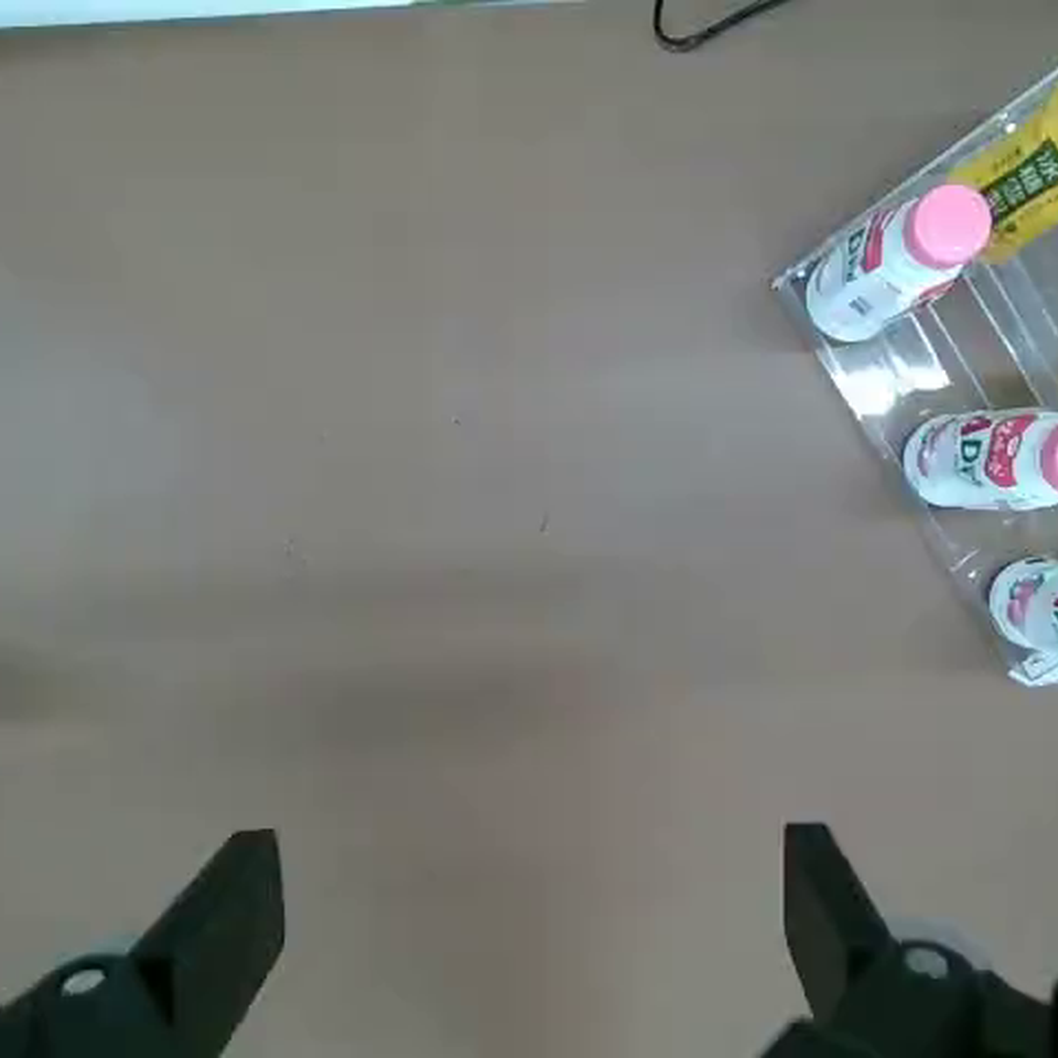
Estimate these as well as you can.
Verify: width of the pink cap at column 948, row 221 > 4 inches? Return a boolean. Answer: false
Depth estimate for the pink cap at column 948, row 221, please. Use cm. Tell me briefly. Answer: In camera coordinates, the pink cap at column 948, row 221 has a depth of 41.7 centimetres.
